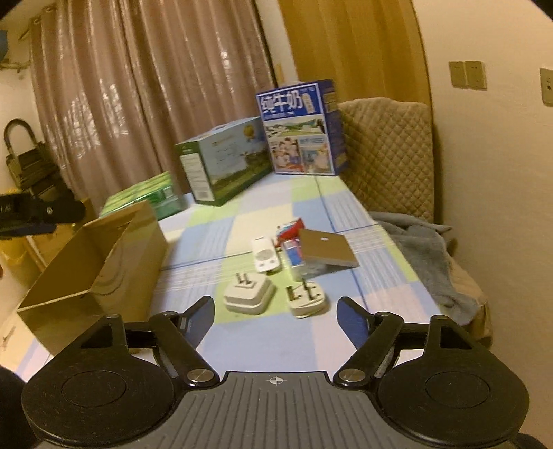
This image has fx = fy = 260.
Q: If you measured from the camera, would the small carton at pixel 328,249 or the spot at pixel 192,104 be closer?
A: small carton at pixel 328,249
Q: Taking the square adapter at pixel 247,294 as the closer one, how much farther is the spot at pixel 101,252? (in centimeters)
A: 21.7
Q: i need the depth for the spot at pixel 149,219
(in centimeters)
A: 52.2
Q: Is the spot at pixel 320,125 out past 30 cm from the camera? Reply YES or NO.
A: YES
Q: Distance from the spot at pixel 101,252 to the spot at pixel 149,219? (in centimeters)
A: 20.9
